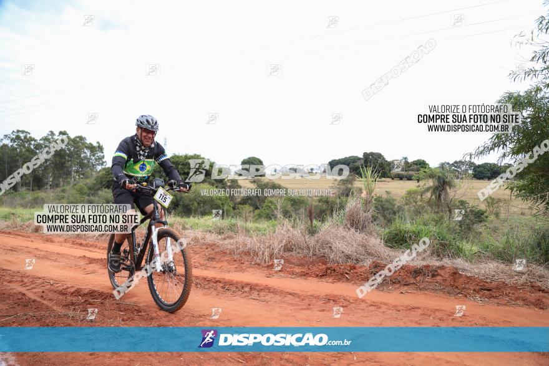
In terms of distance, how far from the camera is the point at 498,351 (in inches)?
140

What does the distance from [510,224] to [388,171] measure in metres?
3.23

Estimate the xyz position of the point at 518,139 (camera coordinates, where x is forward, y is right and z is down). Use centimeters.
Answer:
(704, 484, -86)

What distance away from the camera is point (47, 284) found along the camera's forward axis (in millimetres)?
5680

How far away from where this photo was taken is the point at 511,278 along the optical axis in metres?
5.81

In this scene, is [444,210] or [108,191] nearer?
[444,210]

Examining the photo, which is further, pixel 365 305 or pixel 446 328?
pixel 365 305

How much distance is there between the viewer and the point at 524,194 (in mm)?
7297

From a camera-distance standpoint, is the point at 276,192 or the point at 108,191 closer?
the point at 276,192

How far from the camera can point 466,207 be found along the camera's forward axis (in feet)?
42.3

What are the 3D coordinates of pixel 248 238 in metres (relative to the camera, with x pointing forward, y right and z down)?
(8.54, -0.62, 1.34)

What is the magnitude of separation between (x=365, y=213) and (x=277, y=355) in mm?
5341

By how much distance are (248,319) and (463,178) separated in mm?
10851

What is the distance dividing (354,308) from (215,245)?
199 inches

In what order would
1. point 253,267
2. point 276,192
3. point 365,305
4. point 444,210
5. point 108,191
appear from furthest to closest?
point 108,191
point 276,192
point 444,210
point 253,267
point 365,305

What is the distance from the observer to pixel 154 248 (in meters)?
4.64

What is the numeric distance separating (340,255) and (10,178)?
17.7m

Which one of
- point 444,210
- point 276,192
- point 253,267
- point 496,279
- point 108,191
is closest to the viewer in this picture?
point 496,279

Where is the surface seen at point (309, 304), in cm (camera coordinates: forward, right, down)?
(488, 48, 167)

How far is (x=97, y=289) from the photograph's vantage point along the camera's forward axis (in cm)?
550

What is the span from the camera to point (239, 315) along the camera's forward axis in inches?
173

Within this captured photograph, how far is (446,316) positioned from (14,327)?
5.13 metres

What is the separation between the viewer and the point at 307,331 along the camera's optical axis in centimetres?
391
